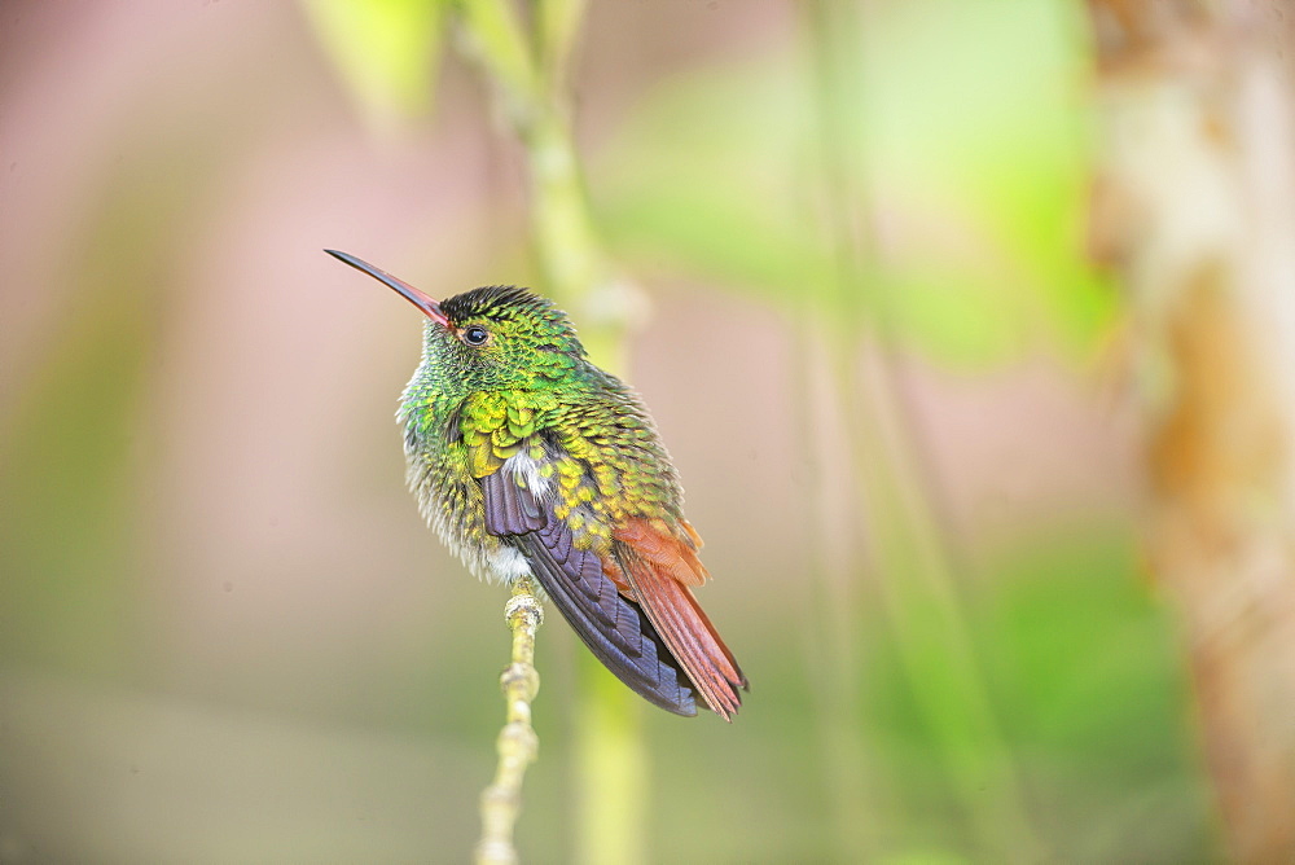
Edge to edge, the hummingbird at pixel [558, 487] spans 3.3 cm.
